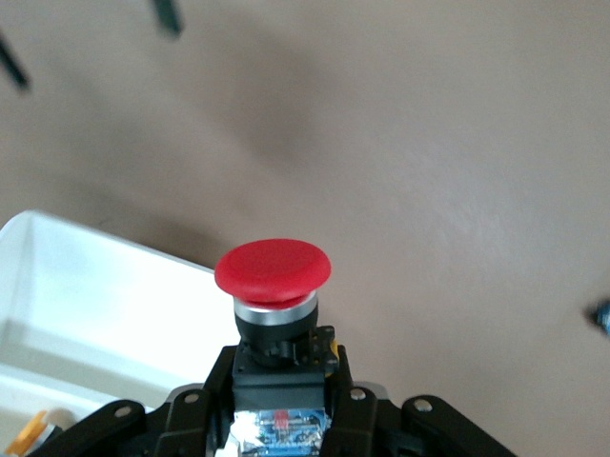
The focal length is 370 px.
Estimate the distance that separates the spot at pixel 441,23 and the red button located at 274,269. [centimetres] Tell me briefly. Estimated: 44.6cm.
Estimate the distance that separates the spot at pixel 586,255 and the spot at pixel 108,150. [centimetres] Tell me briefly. Estimated: 65.5cm.
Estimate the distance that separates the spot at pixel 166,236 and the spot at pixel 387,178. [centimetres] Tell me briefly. Estimated: 30.7cm.
